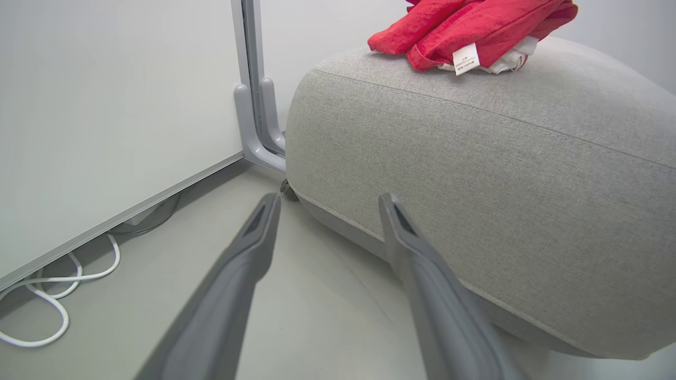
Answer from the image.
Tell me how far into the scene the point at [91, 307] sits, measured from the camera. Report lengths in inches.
Looks like 15.7in.

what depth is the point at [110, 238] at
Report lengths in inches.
I'd estimate 19.5in.

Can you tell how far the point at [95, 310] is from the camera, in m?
Approximately 0.396m.

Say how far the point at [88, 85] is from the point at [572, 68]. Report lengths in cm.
Looks like 65.4cm.

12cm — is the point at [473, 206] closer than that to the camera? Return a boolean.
false

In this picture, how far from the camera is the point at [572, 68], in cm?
Roughly 30.9cm from the viewpoint.

